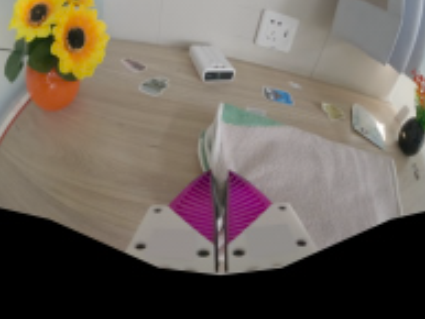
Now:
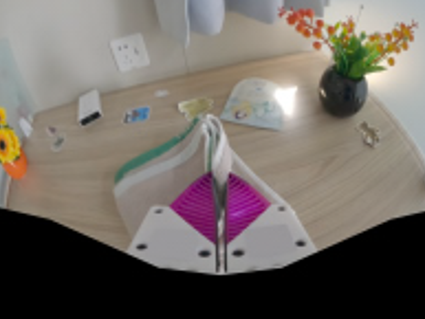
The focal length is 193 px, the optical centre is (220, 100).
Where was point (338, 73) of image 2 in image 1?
[417, 123]
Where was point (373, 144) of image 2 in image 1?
[417, 177]
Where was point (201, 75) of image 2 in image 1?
[322, 85]
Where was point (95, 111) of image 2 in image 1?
[230, 70]
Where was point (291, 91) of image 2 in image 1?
[382, 126]
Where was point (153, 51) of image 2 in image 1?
[297, 43]
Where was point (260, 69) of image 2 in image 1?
[360, 100]
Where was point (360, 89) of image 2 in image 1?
[422, 139]
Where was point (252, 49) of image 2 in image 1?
[357, 81]
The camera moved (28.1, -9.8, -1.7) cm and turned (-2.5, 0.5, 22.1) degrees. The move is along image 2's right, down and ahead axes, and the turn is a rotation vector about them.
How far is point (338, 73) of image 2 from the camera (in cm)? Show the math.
Match in image 1: (417, 123)
Lens distortion: too large to triangulate
Depth ≈ 29.6 cm
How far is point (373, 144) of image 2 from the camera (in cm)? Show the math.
Match in image 1: (417, 177)
Lens distortion: too large to triangulate
Depth ≈ 26.4 cm
